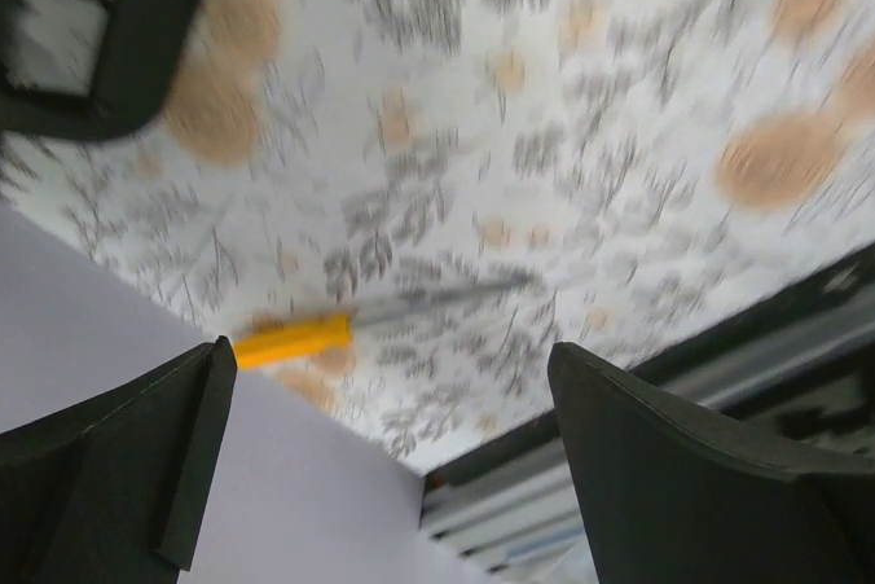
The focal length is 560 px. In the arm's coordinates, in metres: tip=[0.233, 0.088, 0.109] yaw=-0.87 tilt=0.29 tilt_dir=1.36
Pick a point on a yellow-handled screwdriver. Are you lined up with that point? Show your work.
Yellow-handled screwdriver: pixel (281, 343)
Spot straight below the gripper: (439, 177)
Offset right in the picture ≈ -0.076 m
Offset up in the picture ≈ -0.094 m
Picture right, in the arm's axes = (cos(yaw), sin(yaw)) = (cos(-0.87), sin(-0.87)) = (0.645, -0.764)
Picture up, in the arm's axes = (-sin(yaw), cos(yaw)) = (0.764, 0.645)
Move = offset right × picture right + offset up × picture up = -0.076 × (0.645, -0.764) + (-0.094) × (0.764, 0.645) = (-0.121, -0.003) m
Goal = tip + move = (0.233, 0.088) + (-0.121, -0.003) = (0.112, 0.085) m
Length of the move = √((-0.121)² + (-0.003)²) = 0.121 m
Lined up (within 0.02 m)? 0.121 ≥ 0.02, so no
